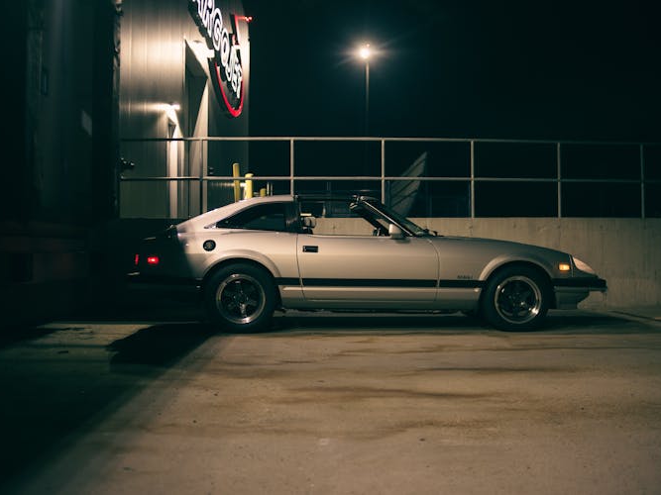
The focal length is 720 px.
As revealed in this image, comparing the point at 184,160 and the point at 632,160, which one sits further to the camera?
the point at 632,160

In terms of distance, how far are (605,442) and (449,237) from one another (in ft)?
15.3

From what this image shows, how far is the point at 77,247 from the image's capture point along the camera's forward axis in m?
7.92

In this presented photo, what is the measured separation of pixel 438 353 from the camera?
6.60 metres

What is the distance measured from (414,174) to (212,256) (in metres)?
8.65

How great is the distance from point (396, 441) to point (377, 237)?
4474 mm

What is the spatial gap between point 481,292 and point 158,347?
3.60 meters

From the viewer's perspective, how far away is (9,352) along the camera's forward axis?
21.2 ft

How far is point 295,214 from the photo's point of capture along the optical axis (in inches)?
322

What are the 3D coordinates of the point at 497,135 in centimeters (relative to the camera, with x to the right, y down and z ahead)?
(671, -450, 2873)

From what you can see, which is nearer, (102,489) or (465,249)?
(102,489)

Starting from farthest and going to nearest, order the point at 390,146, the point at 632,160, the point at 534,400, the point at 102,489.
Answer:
the point at 390,146 > the point at 632,160 > the point at 534,400 > the point at 102,489

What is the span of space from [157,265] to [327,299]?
1.91 metres

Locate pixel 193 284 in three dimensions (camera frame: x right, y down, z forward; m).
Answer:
(-1.49, 0.40, 7.88)

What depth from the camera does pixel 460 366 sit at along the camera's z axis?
594 cm

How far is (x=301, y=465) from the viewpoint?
135 inches

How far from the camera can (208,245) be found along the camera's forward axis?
7.92 meters

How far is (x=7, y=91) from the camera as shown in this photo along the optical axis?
21.5 feet

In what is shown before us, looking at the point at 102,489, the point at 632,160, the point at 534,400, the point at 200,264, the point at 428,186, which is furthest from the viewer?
the point at 632,160

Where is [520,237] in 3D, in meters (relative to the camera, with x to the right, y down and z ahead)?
(3.20, -0.18, 12.06)

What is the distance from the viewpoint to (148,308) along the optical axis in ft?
35.8

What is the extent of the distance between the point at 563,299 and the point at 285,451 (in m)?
5.38

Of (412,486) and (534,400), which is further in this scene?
(534,400)
